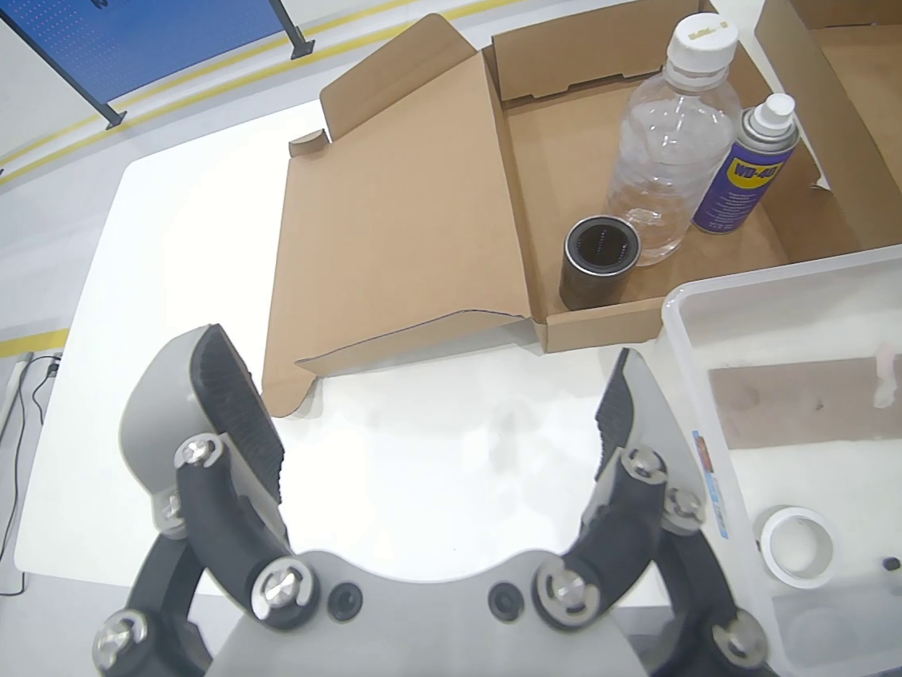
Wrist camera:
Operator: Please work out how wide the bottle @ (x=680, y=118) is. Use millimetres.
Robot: approximately 63 mm
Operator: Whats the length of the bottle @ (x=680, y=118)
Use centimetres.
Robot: approximately 13 cm
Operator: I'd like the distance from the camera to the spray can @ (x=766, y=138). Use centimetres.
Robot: approximately 23 cm
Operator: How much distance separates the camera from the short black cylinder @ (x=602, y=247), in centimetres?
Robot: approximately 28 cm
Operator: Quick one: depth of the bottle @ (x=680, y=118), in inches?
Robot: approximately 8 in
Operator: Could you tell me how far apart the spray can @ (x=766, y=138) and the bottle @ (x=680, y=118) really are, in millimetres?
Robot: approximately 86 mm
